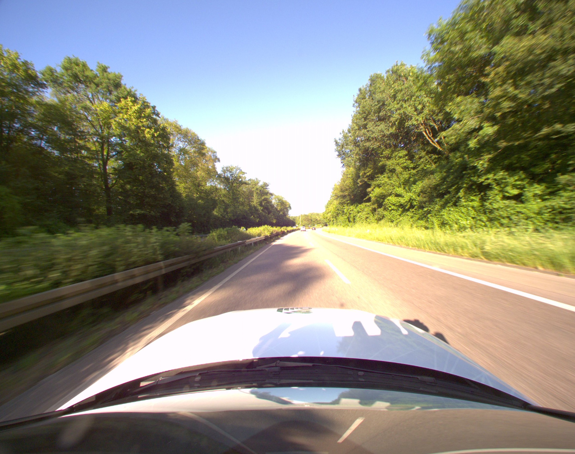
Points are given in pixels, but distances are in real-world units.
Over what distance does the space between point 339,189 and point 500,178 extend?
1459 inches

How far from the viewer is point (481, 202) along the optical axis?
14.0m

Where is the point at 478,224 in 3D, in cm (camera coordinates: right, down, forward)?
(1183, -9, 1363)

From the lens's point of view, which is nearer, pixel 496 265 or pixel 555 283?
pixel 555 283

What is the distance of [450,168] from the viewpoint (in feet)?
59.7

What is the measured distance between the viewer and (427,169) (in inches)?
884

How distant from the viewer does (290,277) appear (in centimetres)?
656

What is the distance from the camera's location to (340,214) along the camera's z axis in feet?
206

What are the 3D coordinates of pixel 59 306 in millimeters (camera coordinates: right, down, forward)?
(-3125, 1073, 2899)

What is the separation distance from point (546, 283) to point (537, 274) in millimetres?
1323

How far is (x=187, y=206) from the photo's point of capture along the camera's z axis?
39292 millimetres

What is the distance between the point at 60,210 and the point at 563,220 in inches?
1508

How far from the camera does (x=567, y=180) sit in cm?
940

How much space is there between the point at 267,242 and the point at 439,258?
45.4 ft

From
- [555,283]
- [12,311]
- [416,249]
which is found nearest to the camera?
[12,311]

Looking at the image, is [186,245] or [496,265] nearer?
[186,245]

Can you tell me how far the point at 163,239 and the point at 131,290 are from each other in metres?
1.22

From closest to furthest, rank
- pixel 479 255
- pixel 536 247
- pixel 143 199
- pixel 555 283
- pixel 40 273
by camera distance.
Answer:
1. pixel 40 273
2. pixel 555 283
3. pixel 536 247
4. pixel 479 255
5. pixel 143 199

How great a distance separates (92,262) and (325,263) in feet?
24.1

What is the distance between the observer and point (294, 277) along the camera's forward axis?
21.6ft

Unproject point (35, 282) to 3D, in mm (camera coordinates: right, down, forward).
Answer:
(-3311, 718, 2778)

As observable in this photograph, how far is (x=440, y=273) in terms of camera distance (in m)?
6.89

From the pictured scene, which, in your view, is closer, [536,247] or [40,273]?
[40,273]
